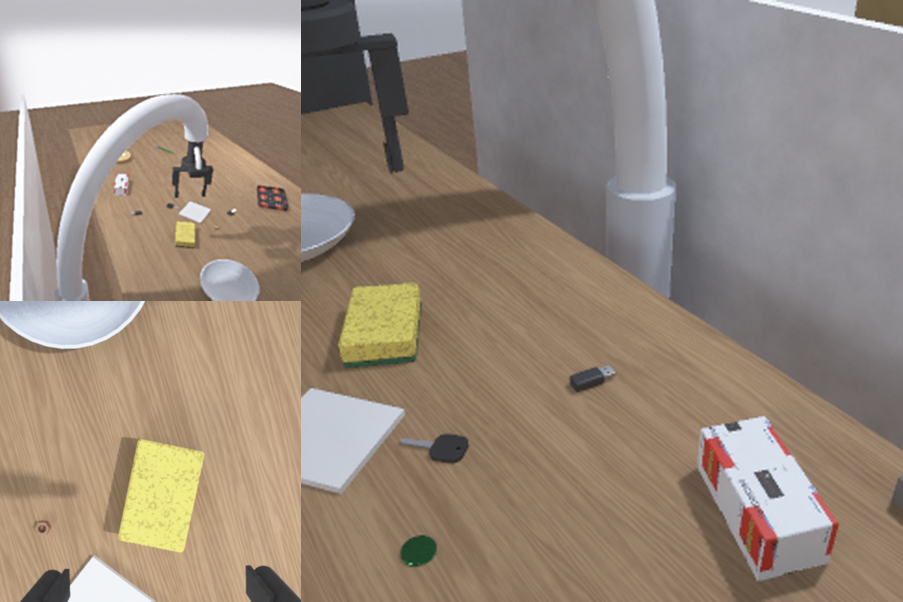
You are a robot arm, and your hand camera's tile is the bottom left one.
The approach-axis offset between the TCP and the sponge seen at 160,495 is 14 cm.
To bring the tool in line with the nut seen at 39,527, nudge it left.
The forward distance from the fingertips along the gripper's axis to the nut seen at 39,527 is 16 cm.
